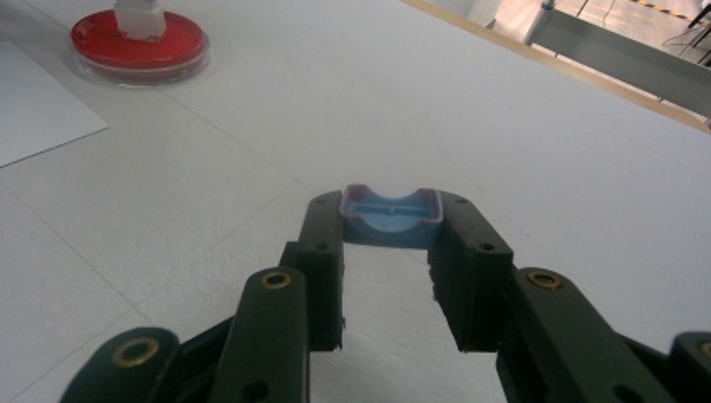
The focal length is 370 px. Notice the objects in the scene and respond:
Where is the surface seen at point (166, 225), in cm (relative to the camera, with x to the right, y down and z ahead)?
(-8.2, 1.1, 15.9)

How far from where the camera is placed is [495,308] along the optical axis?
7.1cm

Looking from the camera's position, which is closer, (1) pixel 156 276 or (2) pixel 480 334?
(2) pixel 480 334

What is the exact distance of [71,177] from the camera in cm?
16.6

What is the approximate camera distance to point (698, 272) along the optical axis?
0.672 feet

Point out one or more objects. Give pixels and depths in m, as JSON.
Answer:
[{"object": "small curved blue cap", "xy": [391, 217], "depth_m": 0.081}, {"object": "red dish", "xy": [134, 46], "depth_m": 0.225}]

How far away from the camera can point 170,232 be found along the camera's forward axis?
0.16m

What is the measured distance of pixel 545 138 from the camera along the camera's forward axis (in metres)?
0.27

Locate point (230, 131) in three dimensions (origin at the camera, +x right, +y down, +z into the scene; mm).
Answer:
(-71, -39, 208)

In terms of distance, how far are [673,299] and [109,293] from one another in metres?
0.26

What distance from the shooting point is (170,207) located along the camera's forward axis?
0.17 meters

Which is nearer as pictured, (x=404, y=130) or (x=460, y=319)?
(x=460, y=319)

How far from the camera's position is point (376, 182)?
20.4 centimetres

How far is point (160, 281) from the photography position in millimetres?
142

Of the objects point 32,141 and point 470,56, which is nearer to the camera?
point 32,141

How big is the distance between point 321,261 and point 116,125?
18.4 centimetres

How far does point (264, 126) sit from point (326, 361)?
5.47 inches

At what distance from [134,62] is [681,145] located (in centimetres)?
41.3
